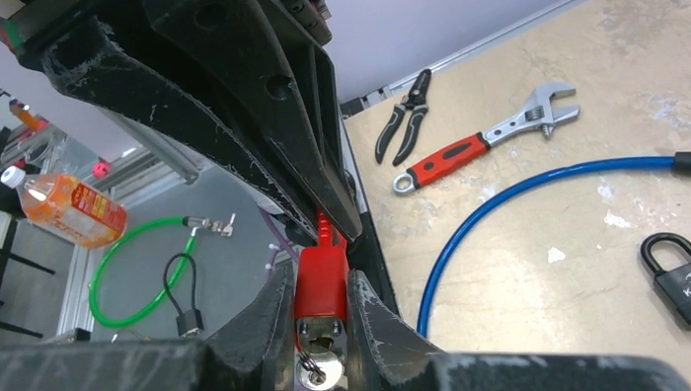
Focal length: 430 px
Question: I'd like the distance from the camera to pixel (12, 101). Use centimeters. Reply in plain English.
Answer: Roughly 120.0cm from the viewpoint.

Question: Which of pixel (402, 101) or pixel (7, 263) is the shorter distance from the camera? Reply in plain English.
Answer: Looks like pixel (402, 101).

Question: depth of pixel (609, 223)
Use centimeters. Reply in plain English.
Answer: Around 45.8cm.

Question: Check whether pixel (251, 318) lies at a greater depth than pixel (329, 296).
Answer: Nope

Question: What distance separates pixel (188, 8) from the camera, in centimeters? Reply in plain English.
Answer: Around 9.9cm.

